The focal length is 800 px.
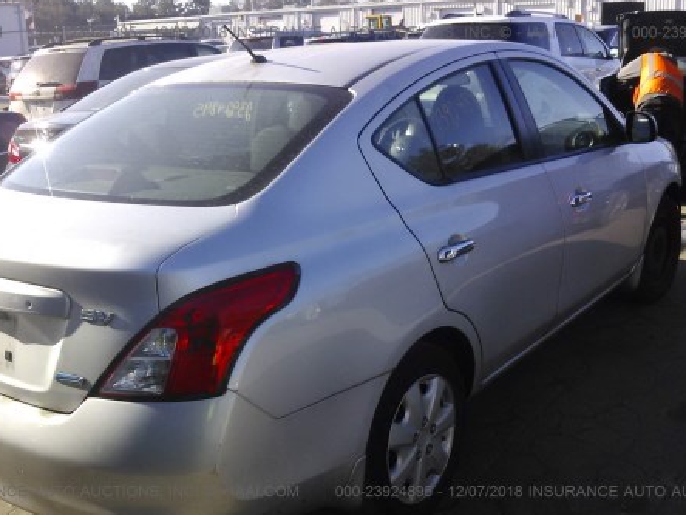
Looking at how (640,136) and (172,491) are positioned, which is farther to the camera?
(640,136)

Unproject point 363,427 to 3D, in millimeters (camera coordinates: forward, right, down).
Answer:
(2563, 67, 547)

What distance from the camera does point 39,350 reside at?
2.30 meters

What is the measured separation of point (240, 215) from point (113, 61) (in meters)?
9.51

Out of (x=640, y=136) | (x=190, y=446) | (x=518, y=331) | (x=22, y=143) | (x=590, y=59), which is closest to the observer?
(x=190, y=446)

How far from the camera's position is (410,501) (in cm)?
291

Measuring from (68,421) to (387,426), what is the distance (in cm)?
104

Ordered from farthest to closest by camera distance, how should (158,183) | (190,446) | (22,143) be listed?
(22,143) → (158,183) → (190,446)

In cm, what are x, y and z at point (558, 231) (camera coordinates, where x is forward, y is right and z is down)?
(368, 98, -12)

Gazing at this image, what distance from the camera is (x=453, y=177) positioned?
124 inches

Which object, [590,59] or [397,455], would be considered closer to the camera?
[397,455]

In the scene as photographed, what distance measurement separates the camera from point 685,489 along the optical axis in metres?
3.23

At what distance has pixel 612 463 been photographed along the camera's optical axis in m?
3.44

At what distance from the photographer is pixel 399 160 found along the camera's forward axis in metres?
2.93

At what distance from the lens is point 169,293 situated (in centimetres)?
214

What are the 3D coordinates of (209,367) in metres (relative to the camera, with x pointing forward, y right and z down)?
(2.15, -0.36, 0.30)

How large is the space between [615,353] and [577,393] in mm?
625

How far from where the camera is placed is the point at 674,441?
142 inches

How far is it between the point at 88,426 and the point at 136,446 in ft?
0.52

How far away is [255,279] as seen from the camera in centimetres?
226

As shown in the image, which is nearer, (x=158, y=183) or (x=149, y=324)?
(x=149, y=324)

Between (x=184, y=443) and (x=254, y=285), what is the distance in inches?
18.5

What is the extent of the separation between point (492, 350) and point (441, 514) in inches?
27.3
